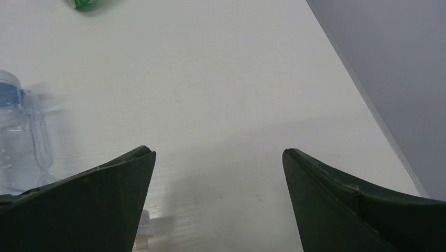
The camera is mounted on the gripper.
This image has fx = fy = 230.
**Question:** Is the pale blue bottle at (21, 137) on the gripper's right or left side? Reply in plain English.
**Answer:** Pretty sure it's left.

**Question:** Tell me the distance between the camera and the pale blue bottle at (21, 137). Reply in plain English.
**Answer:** About 21.0 centimetres from the camera.

